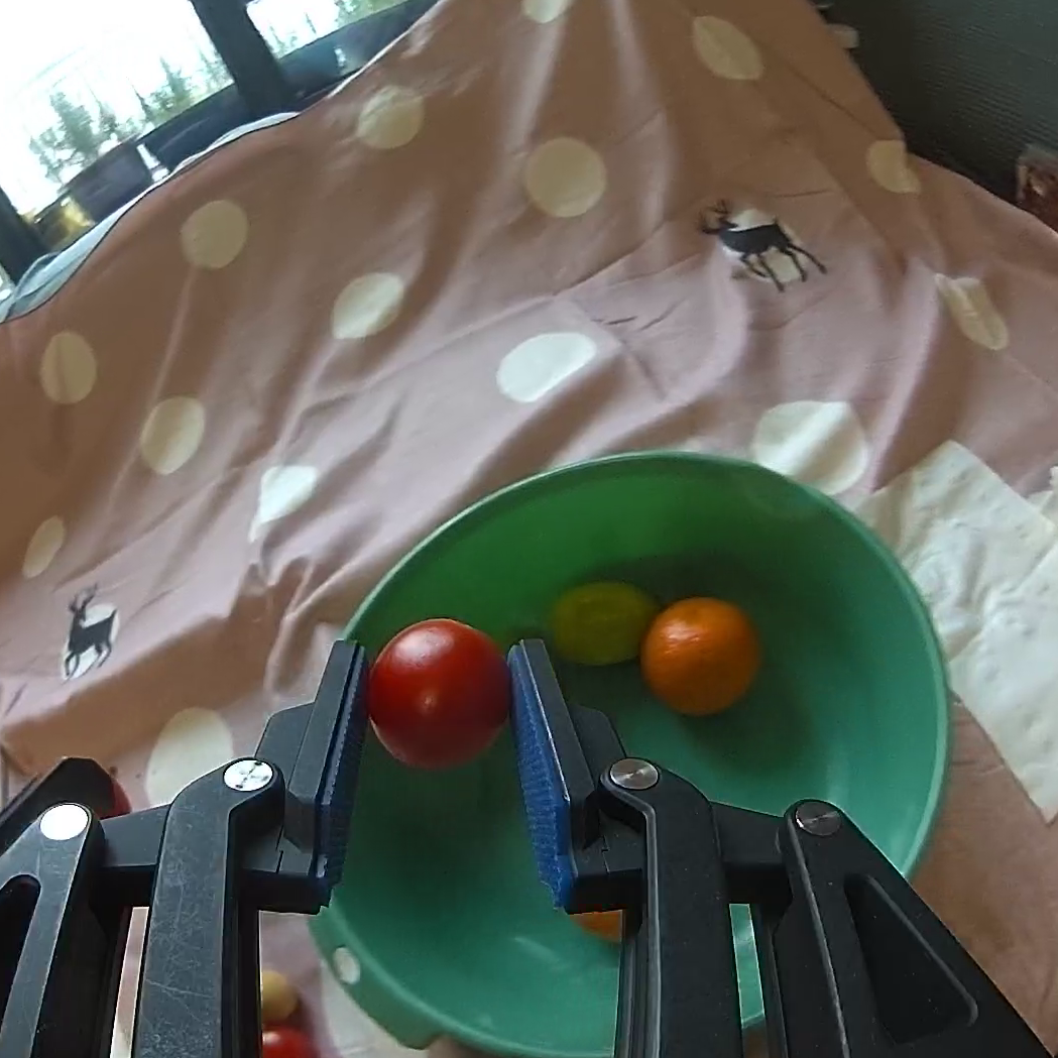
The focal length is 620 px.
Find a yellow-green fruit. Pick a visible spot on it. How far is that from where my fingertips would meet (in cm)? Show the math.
Where the fingertips would meet: at (443, 670), depth ~ 12.9 cm
Yellow-green fruit: at (601, 621), depth ~ 24.0 cm
Forward = object depth - fingertip depth = 24.0 - 12.9 = 11.1 cm
Right of the fingertips ~ 6.4 cm
Down from the fingertips ~ 1.3 cm
Straight-line distance = sqrt(forward**2 + right**2 + down**2) = sqrt(11.1**2 + 6.4**2 + 1.3**2) = 12.9 cm
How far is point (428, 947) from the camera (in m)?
0.16
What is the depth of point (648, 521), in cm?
23.6
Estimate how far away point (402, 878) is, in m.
0.19
